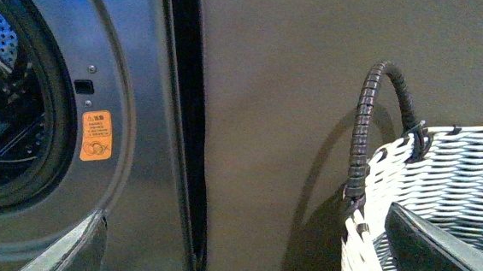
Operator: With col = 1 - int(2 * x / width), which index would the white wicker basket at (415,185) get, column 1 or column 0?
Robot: Column 0.
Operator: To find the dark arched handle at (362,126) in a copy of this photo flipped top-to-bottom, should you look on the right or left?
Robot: Right.
